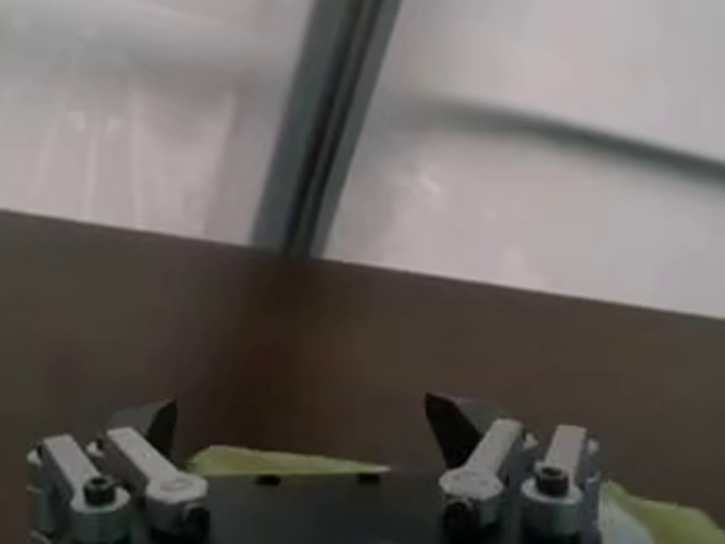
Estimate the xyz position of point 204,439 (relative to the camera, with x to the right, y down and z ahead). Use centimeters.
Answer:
(-9.5, 10.0, 40.3)

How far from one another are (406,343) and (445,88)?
0.390 meters

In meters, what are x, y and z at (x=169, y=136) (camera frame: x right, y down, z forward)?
(-0.219, -0.154, 0.749)

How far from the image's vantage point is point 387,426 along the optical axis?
1.538 feet

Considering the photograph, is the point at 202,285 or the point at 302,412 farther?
the point at 202,285

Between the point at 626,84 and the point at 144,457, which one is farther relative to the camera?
the point at 626,84

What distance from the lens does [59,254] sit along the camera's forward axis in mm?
524

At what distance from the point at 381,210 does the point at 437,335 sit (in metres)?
0.330

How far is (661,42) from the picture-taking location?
2.891ft

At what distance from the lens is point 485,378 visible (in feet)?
1.842

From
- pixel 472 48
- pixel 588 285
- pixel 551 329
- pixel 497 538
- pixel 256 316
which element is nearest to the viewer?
pixel 497 538

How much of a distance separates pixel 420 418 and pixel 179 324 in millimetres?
185

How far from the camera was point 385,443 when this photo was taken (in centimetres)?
45.4

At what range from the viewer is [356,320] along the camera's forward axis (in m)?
0.576

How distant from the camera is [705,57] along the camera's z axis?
906 mm

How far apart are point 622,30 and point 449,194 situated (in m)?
0.282

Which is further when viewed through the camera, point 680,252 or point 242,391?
point 680,252

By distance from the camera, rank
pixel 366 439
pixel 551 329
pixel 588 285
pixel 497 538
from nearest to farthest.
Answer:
pixel 497 538
pixel 366 439
pixel 551 329
pixel 588 285

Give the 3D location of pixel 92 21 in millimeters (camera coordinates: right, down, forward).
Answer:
(-277, -256, 663)

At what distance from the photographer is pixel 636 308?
785mm

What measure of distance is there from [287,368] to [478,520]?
13.25 inches

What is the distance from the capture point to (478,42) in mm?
819

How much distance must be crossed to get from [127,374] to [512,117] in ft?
2.028
